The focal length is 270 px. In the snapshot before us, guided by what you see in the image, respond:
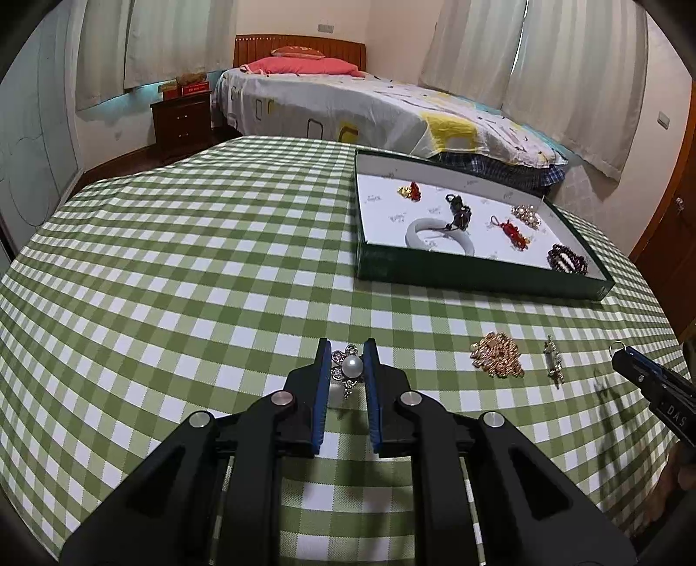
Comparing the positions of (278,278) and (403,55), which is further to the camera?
(403,55)

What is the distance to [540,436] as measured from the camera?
122 mm

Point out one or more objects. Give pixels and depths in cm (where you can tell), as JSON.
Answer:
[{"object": "cloth", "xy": [174, 305], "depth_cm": 16.1}, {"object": "white bangle", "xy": [440, 235]}, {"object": "dark bead bracelet", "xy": [568, 258]}, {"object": "black charm", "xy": [459, 212], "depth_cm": 28.6}, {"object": "pearl brooch", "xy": [348, 368], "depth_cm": 11.7}]

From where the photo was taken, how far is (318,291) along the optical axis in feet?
0.621

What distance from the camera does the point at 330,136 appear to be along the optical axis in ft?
2.349

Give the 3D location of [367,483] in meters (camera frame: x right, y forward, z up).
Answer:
(0.009, 0.104, -0.100)

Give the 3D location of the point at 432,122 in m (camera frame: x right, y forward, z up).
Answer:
(0.181, 0.486, 0.344)

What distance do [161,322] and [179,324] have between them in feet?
0.051

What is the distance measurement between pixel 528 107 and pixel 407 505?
198.1cm

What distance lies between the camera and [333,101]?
0.656 meters

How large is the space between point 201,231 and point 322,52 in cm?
267.8

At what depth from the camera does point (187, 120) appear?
4.687ft

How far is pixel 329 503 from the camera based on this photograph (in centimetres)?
9.5

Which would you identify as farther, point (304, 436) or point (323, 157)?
point (323, 157)

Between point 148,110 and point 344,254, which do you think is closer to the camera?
point 344,254

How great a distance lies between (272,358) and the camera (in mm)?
149

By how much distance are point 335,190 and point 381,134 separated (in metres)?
0.373

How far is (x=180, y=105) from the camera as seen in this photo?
4.295 ft
